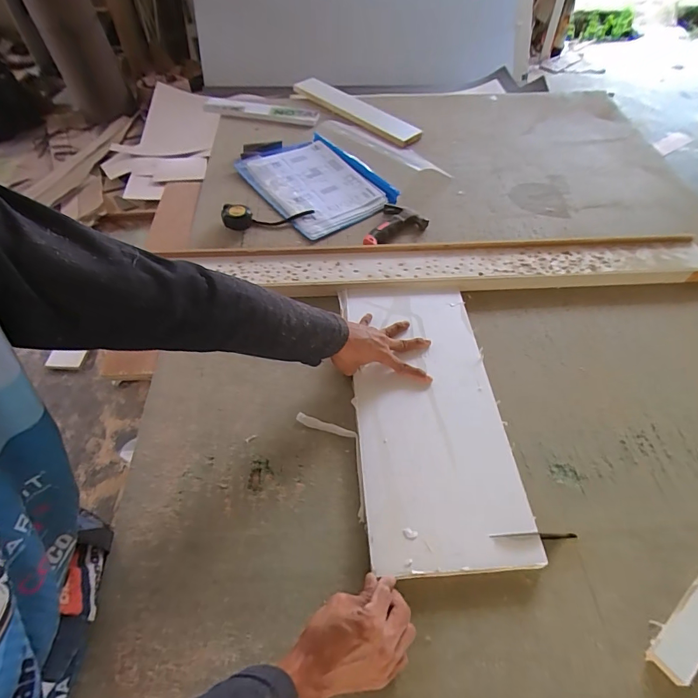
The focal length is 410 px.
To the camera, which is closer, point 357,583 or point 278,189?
point 357,583

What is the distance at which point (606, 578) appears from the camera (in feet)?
1.663

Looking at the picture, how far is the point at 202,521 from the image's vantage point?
54.2cm

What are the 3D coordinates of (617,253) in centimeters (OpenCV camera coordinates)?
(53.5, -19.0, 82.5)

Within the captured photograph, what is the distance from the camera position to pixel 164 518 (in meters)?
0.542

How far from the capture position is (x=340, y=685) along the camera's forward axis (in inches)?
16.07

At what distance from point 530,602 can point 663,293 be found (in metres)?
0.629

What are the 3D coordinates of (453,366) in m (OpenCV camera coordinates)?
(0.169, 0.028, 0.669)

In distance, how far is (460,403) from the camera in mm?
638

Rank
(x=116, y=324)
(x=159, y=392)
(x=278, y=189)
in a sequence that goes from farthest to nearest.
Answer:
(x=278, y=189)
(x=159, y=392)
(x=116, y=324)

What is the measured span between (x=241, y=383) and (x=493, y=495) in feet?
1.336

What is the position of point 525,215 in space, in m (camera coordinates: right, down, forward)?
(0.398, -0.300, 0.933)

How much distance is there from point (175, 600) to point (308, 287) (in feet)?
1.730

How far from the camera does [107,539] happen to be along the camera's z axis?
0.515 meters

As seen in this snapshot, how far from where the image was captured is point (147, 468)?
58.5 centimetres

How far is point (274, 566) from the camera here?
515 millimetres

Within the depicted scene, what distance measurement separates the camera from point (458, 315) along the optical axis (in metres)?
0.740

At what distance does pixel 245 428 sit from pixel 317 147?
0.793m

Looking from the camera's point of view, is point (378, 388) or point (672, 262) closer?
point (378, 388)

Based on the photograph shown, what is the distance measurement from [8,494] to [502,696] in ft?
1.711

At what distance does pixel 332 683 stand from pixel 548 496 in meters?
0.357

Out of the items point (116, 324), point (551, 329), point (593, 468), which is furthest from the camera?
point (551, 329)

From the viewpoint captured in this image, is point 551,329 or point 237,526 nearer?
point 237,526
